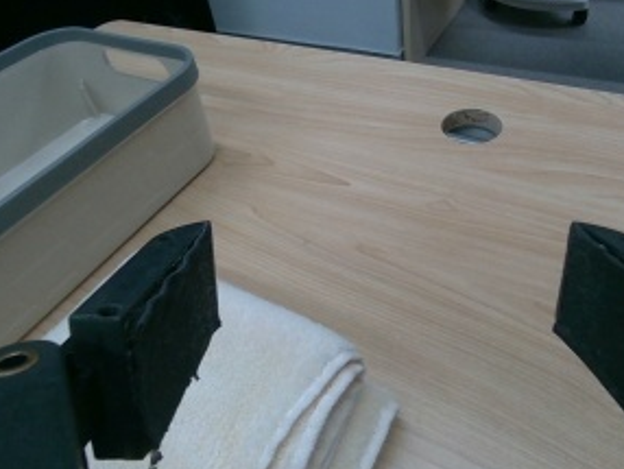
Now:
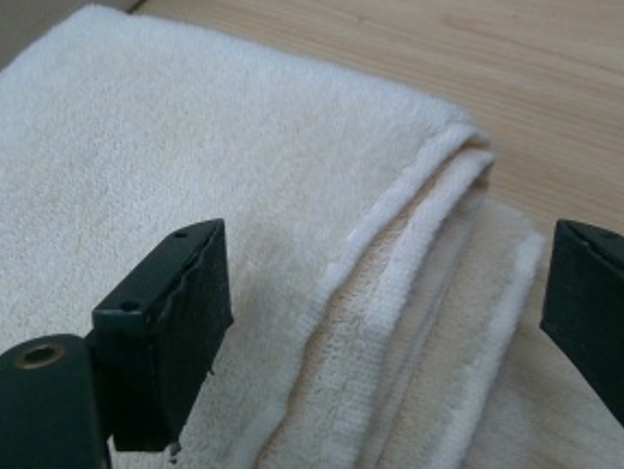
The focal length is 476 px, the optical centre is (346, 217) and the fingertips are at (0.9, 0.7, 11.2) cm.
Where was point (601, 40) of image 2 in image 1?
[448, 269]
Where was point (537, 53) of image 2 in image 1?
[412, 275]
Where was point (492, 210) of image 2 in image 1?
[368, 389]
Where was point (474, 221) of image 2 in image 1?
[355, 399]
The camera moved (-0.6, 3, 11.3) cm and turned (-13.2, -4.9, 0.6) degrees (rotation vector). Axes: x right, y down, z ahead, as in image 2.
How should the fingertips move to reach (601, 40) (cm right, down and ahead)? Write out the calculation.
Same point in image 1: (448, 269)
Lens distortion: small
With the camera's turn undone = (448, 269) rotated by (13.2, 4.9, -0.6) degrees = (492, 157)
Parallax in y = 157 - 40 = 117 px
Pixels from centre = 157 - 217 = -60 px
Depth = (focal length * move down - pixels from centre * move ahead) / parallax = (476 * 3 - (-60) * 11.3) / 117 = (1428 - (-678)) / 117 = 2106 / 117 = 18.0 cm
Right of the camera = (x - centre x) * depth / focal length = (601 - 346) * 18.0 / 476 = 9.6 cm
Down from the camera = (y - centre y) * depth / focal length = (40 - 217) * 18.0 / 476 = -6.7 cm
Offset = (right, down, depth) - fingertips = (9.6, -6.7, 18.0) - (0.9, 0.7, 11.2) = (8.7, -7.4, 6.8) cm
Between the fingers? no
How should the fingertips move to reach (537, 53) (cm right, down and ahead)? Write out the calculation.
Same point in image 1: (412, 275)
Lens distortion: small
With the camera's turn undone = (412, 275) rotated by (13.2, 4.9, -0.6) degrees = (454, 164)
Parallax in y = 164 - 53 = 111 px
Pixels from centre = 164 - 217 = -53 px
Depth = (focal length * move down - pixels from centre * move ahead) / parallax = (476 * 3 - (-53) * 11.3) / 111 = (1428 - (-598.9)) / 111 = 2026.9 / 111 = 18.3 cm
Right of the camera = (x - centre x) * depth / focal length = (537 - 346) * 18.3 / 476 = 7.3 cm
Down from the camera = (y - centre y) * depth / focal length = (53 - 217) * 18.3 / 476 = -6.3 cm
Offset = (right, down, depth) - fingertips = (7.3, -6.3, 18.3) - (0.9, 0.7, 11.2) = (6.4, -7.0, 7.1) cm
Between the fingers? no
